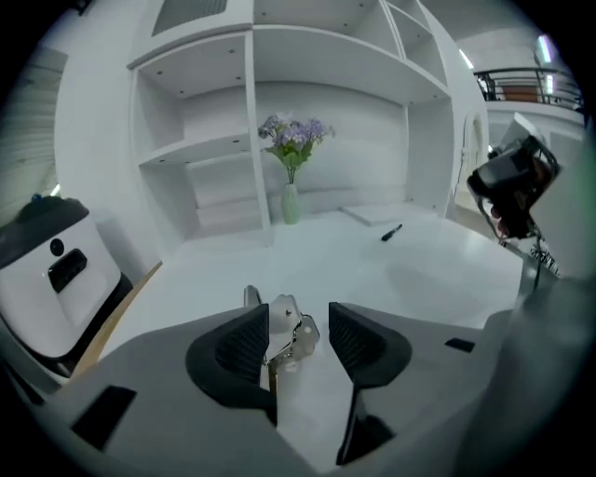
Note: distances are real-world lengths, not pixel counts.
**distance the spot at <402, 154> and the spot at <289, 256>**
29.9 inches

**Any idea how far the spot at <227, 279> is from the spot at <304, 293>?**
5.7 inches

**The spot at <402, 154> is how far from the camera?**
21.9 inches

